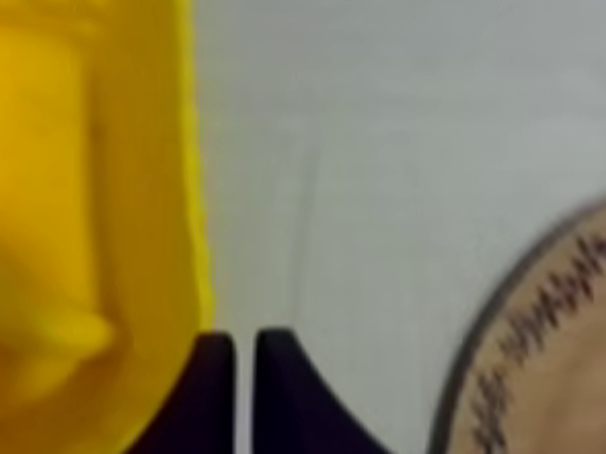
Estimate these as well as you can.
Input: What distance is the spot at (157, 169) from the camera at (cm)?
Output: 28.8 cm
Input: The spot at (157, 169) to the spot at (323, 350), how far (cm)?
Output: 12.7 cm
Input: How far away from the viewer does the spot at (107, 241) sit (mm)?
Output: 346 mm
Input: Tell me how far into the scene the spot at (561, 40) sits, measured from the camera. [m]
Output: 0.433 m
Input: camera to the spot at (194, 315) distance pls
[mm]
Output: 251 mm
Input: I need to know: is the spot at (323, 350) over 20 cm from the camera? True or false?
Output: true
